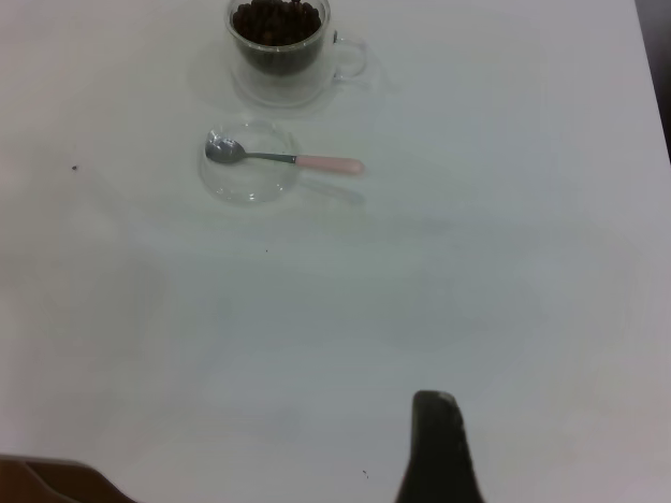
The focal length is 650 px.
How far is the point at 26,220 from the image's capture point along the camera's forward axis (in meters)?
0.53

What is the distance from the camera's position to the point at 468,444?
450mm

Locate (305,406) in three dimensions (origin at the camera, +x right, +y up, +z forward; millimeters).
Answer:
(-21, -110, 461)

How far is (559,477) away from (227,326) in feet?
0.84

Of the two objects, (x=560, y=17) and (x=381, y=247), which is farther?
(x=560, y=17)

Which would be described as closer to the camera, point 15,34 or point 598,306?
point 598,306

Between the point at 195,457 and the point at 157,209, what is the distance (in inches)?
8.11

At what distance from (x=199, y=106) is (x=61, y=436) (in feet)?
0.99

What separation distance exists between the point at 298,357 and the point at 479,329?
137mm

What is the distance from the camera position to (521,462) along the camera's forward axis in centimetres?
44.5

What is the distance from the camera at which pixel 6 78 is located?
1.981 feet

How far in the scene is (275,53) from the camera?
53.2 cm

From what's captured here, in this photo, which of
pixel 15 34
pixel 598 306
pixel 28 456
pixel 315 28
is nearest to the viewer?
pixel 28 456

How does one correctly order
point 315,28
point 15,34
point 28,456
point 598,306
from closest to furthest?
point 28,456 < point 598,306 < point 315,28 < point 15,34

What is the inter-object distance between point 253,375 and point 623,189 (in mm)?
341

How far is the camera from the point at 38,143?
0.57 meters

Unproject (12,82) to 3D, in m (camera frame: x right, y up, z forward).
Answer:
(-0.296, 0.155, 0.602)

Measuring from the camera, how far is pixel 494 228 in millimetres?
534

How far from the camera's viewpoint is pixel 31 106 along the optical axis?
588 mm

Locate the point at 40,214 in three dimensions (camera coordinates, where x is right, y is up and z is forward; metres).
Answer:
(-0.241, 0.030, 0.535)

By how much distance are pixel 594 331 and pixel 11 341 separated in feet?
1.41

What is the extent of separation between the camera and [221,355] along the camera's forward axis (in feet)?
1.57

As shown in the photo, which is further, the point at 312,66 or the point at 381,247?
the point at 312,66
